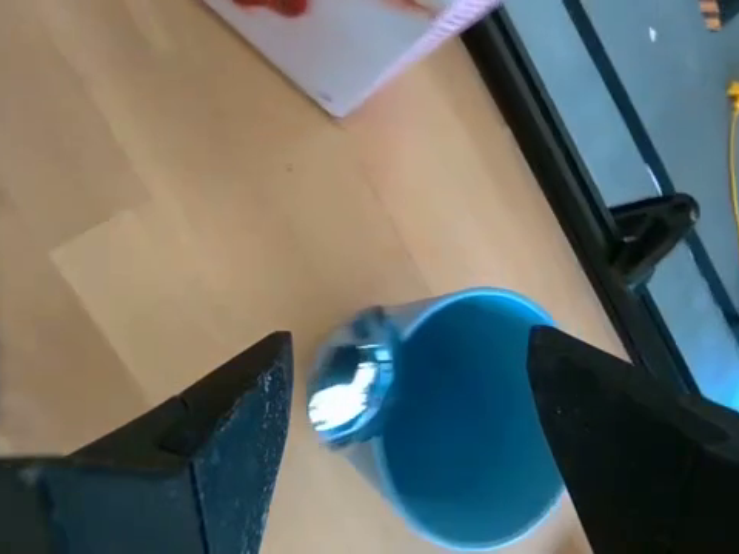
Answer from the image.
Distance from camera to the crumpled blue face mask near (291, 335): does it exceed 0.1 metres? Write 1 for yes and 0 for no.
I can't see the crumpled blue face mask here.
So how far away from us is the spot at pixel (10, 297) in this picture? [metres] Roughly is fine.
0.19 metres
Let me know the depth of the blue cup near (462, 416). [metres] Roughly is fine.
0.20 metres
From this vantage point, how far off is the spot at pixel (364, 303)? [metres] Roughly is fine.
0.25 metres
